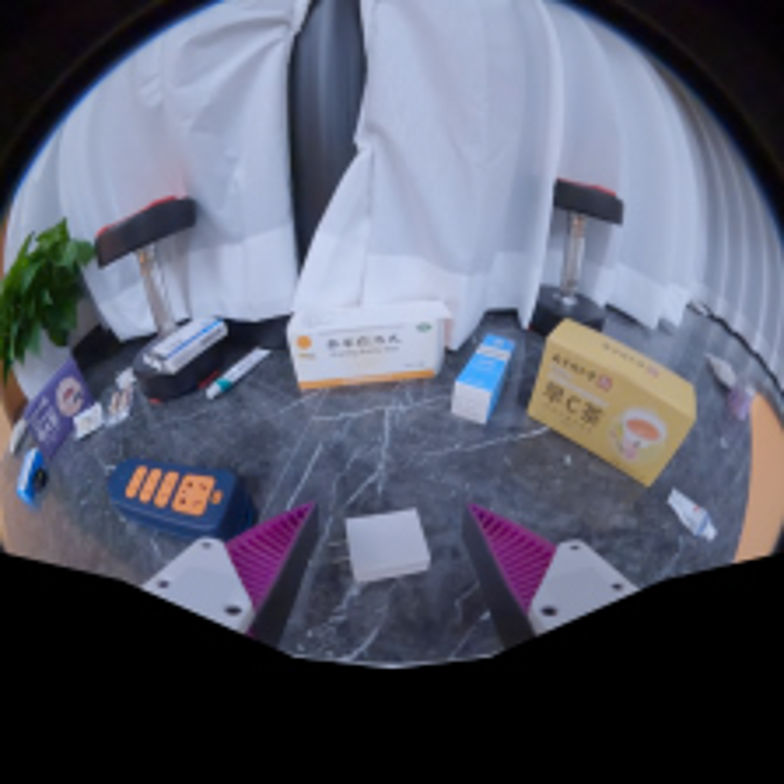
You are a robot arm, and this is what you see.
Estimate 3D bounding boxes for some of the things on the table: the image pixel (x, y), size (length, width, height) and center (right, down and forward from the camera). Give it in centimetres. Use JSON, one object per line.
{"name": "white square box", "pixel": [383, 547], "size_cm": [5.3, 4.3, 2.5], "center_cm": [-0.3, 11.1, 19.5]}

